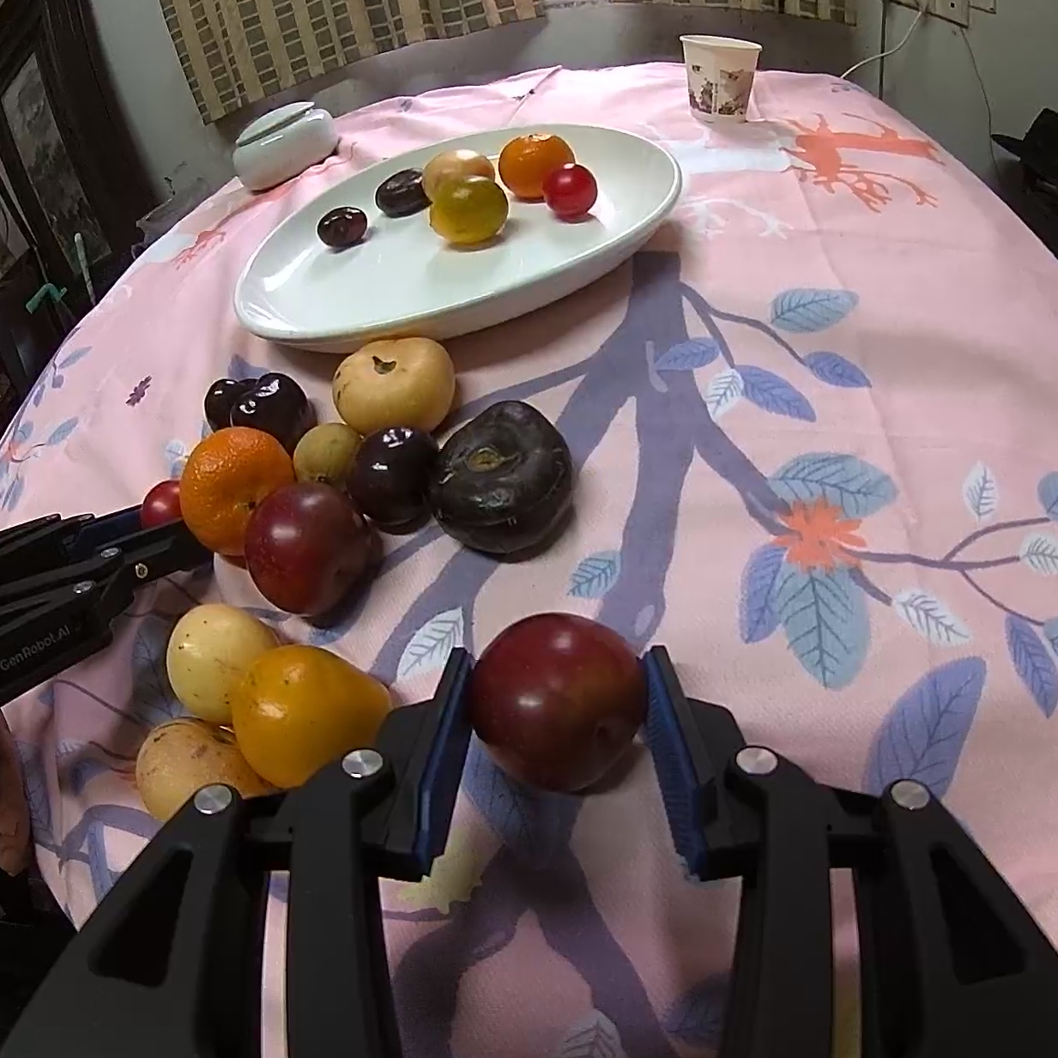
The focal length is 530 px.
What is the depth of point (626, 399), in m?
0.186
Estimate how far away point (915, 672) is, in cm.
11.3
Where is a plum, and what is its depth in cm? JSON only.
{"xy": [555, 698], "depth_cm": 10.1}
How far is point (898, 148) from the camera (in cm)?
27.6
